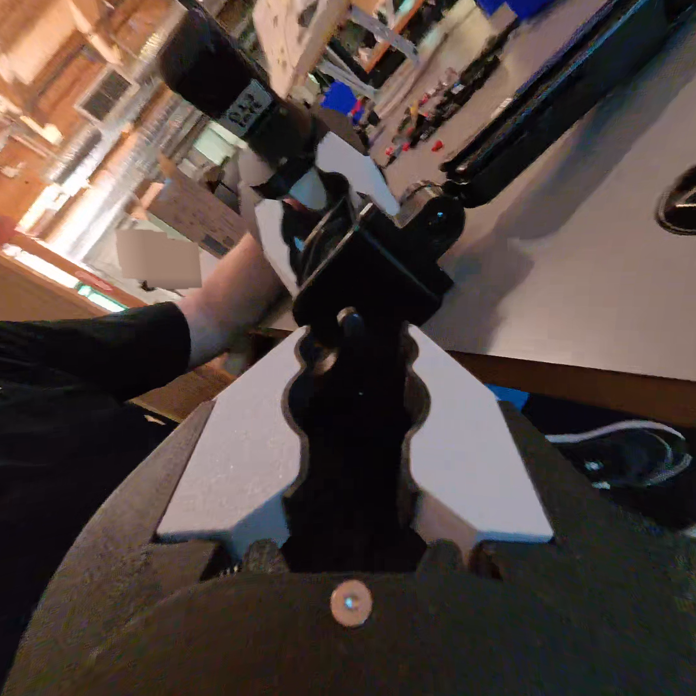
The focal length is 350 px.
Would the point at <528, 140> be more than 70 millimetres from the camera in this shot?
yes
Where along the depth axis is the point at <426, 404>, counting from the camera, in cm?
9.5 centimetres
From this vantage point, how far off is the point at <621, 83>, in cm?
16.5 centimetres
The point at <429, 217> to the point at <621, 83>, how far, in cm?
11.0 centimetres
